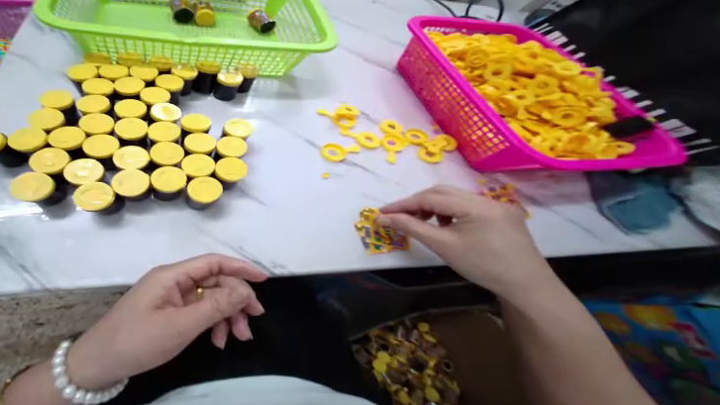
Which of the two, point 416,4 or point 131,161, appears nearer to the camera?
point 131,161

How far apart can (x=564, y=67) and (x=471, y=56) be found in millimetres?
129

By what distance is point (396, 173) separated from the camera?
43.6 cm

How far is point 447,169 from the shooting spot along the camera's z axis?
1.597 feet

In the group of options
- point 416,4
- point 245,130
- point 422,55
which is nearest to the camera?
point 245,130

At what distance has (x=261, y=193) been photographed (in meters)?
0.322

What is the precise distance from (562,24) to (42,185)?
798 mm

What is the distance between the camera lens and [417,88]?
1.705 ft

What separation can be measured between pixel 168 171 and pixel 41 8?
261 mm

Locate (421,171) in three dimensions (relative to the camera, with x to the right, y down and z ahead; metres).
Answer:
(0.072, -0.055, 0.460)

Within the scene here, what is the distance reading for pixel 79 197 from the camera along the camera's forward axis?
0.189 m

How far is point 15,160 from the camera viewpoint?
19.1cm

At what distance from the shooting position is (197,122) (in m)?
0.267

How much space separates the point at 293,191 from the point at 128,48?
0.952ft

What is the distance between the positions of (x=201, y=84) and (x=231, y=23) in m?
0.199

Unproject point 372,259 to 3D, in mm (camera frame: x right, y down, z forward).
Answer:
(7, 75, 365)

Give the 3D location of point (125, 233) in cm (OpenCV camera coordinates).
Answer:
(-20.2, 4.5, 23.8)

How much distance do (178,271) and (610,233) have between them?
1.841 ft

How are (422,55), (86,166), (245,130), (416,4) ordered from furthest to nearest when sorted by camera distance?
(416,4), (422,55), (245,130), (86,166)

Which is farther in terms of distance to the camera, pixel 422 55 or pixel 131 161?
pixel 422 55

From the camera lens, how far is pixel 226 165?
26.7 cm

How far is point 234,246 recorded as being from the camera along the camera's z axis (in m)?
0.288
